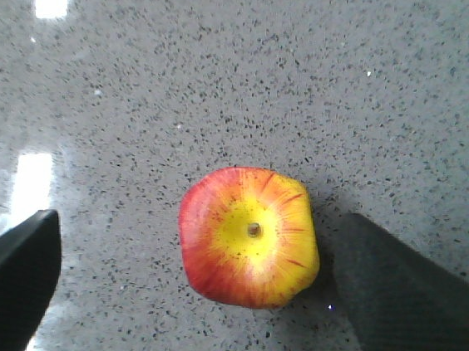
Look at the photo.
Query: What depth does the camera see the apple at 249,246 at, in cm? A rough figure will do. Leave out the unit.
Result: 18
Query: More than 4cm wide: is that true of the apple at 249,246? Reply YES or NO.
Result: YES
